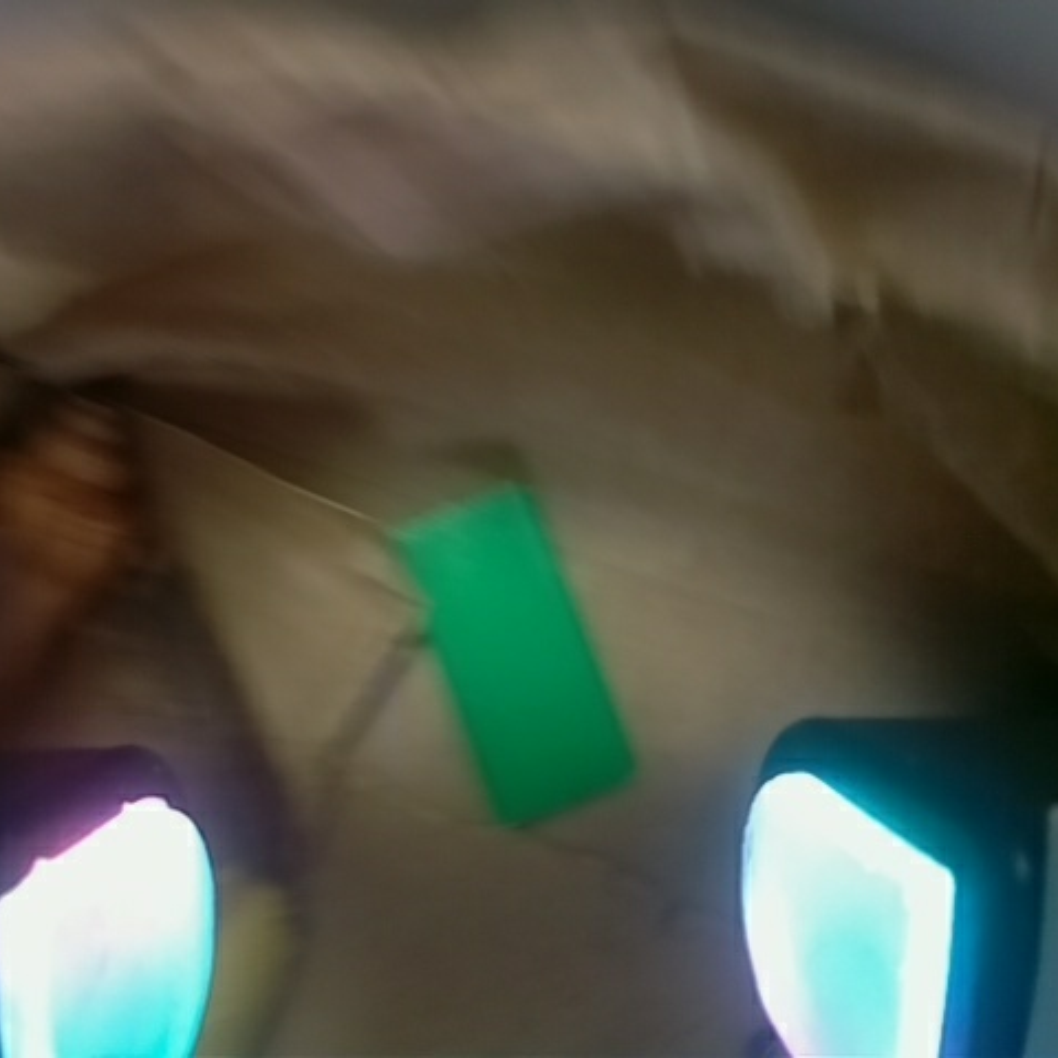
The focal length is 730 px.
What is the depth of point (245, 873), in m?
0.145
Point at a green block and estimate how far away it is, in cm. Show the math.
Pixel: (560, 737)
Opposite edges: (461, 505), (572, 805)
Size in pixels = √((572 − 461)² + (805 − 505)²) = 320 px
Physical size ≈ 6.4 cm
Depth = focal length × physical size / size in pixels = 730 × 6.4 / 320 = 14.6 cm
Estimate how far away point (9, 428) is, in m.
0.139
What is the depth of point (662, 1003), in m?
0.144
